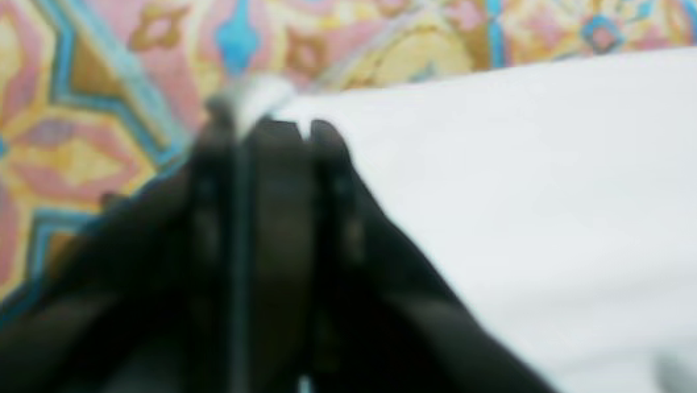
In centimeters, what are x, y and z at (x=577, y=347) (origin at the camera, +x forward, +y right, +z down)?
(21.8, 6.6, 4.4)

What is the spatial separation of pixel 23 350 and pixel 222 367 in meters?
0.033

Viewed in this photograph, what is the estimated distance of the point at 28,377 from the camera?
0.067 metres

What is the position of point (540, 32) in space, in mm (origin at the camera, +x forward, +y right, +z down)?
(247, 62, -54)

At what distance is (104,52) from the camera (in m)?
0.193

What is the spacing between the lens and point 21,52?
0.606ft

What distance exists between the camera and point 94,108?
0.190 meters

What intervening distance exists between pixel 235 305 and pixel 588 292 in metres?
0.150

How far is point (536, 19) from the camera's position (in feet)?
0.810

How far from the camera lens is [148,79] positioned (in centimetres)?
19.6

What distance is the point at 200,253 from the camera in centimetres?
9.5

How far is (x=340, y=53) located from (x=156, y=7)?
5.6 cm

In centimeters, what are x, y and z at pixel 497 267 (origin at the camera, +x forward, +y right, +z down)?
(21.0, 4.1, 2.0)

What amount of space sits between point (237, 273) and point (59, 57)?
12.1cm

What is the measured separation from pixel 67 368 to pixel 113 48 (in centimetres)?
14.3

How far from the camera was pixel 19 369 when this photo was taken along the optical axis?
0.068 meters

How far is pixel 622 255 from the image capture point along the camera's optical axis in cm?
22.5
